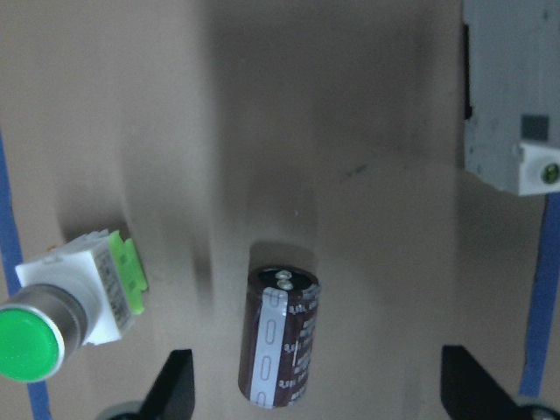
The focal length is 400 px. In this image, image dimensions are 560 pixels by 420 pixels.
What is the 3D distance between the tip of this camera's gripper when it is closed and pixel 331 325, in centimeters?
2.7

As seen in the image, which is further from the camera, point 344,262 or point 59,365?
point 344,262

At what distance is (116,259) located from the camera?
0.158 meters

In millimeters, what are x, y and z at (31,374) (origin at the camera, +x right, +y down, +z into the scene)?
(-76, 50, 122)

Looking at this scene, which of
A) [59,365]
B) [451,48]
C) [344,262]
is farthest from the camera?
[344,262]

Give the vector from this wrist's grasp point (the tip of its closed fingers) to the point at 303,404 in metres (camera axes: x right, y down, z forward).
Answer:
(-0.003, 0.036, 0.035)

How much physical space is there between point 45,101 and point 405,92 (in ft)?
0.471

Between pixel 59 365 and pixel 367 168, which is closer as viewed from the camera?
pixel 59 365

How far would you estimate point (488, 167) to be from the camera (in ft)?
0.469

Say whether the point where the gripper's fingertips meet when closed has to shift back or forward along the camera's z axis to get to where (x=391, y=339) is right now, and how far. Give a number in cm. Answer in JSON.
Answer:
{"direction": "forward", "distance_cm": 2.5}

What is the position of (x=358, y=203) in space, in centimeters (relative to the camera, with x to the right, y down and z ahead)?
(3.1, -0.2, 17.1)

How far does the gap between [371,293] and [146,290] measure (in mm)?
101

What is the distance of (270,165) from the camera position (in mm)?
167

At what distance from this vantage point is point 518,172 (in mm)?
123

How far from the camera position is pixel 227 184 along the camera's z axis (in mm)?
170

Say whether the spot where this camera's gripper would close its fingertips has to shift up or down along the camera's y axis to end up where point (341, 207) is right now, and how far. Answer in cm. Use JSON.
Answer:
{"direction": "up", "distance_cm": 5.9}

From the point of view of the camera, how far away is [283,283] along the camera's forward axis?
0.160m

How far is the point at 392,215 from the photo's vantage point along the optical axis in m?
0.172

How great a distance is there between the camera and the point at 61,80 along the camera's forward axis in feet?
0.526

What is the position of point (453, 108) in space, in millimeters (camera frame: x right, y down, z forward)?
(67, -40, 160)

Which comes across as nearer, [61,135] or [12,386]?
[61,135]

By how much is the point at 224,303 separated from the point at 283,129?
0.268 ft

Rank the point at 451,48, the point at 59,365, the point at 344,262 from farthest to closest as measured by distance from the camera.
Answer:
the point at 344,262 > the point at 451,48 > the point at 59,365

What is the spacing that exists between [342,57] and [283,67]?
0.023 metres

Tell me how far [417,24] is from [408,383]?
0.157m

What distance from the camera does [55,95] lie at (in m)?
0.162

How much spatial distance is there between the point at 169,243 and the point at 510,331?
0.159 meters
